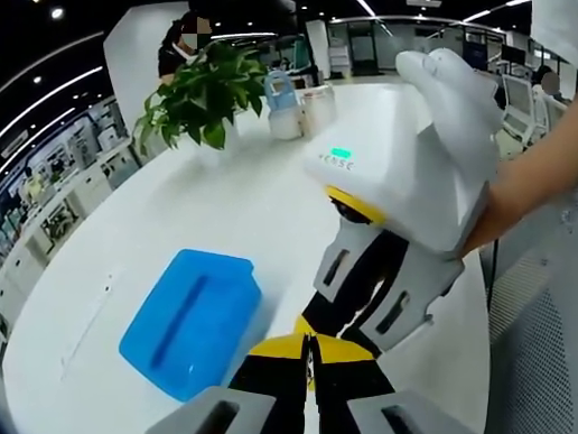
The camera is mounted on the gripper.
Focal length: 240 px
est. distance point <203, 141> to point <204, 343> (centimeters) = 47
point <449, 359> depth from viewpoint (centimeters) = 16
line length point <272, 91> to point <264, 31> (centimeters) = 517
point <203, 141> z-depth (centimeters) = 55
